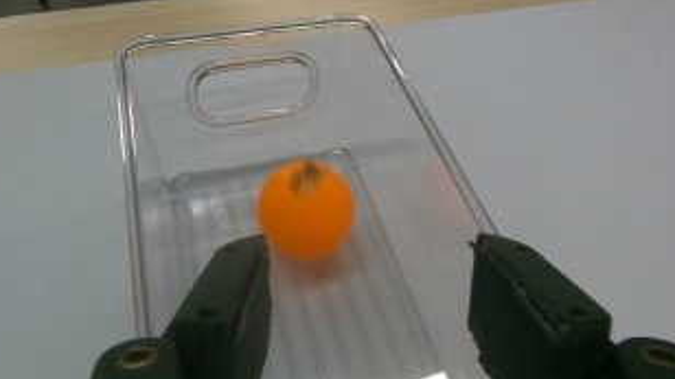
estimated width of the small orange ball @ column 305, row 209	0.04 meters
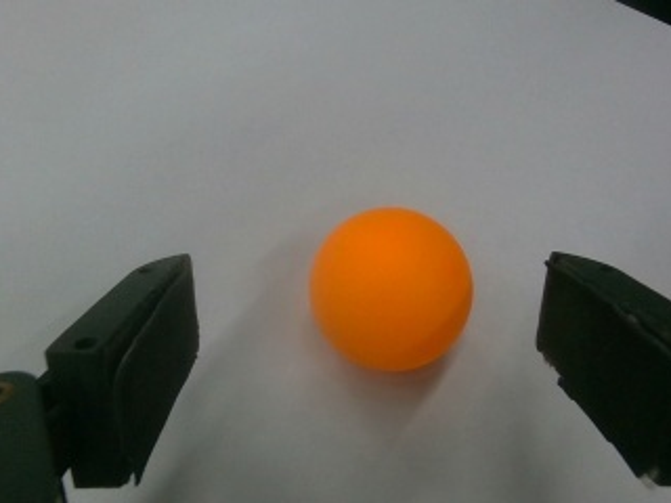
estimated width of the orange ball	0.04 meters
